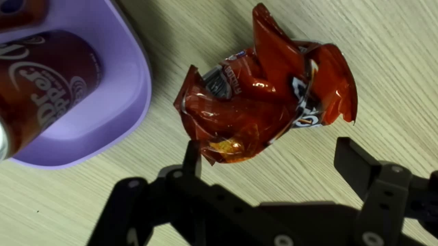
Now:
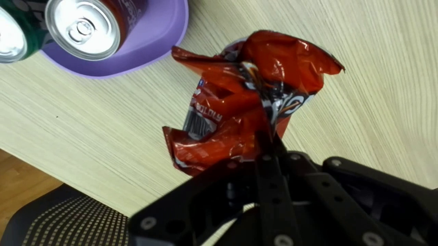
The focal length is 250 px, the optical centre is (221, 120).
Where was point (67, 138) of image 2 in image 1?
[55, 234]
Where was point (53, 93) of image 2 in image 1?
[26, 185]
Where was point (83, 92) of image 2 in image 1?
[58, 181]
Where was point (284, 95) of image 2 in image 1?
moved
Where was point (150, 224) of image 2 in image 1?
on the gripper
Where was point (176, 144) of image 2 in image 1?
moved
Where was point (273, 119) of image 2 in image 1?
moved
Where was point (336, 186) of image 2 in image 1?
on the gripper
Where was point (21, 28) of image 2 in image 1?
out of view
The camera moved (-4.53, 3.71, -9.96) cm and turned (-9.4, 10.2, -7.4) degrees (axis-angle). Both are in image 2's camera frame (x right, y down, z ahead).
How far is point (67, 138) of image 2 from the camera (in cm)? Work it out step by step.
Same point in image 1: (55, 234)
Lens distortion: small
Without the rotation = (55, 234) rotated by (9.4, -10.2, 7.4) degrees = (-19, 174)
Shift in x = -19 - 67 = -86 px
Pixels from centre = -19 - 221 = -240 px
Depth = (focal length · move right - pixels from centre · move ahead) / shift = (250 · (-4.53) - (-240) · (-9.96)) / (-86) = (-1132.5 - 2390.4) / (-86) = -3522.9 / (-86) = 41.0 cm
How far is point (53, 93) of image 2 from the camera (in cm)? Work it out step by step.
Same point in image 1: (26, 185)
Lens distortion: small
Without the rotation = (26, 185) rotated by (9.4, -10.2, 7.4) degrees = (-58, 118)
Shift in x = -58 - 53 = -111 px
Pixels from centre = -58 - 221 = -279 px
Depth = (focal length · move right - pixels from centre · move ahead) / shift = (250 · (-4.53) - (-279) · (-9.96)) / (-111) = (-1132.5 - 2778.84) / (-111) = -3911.34 / (-111) = 35.2 cm
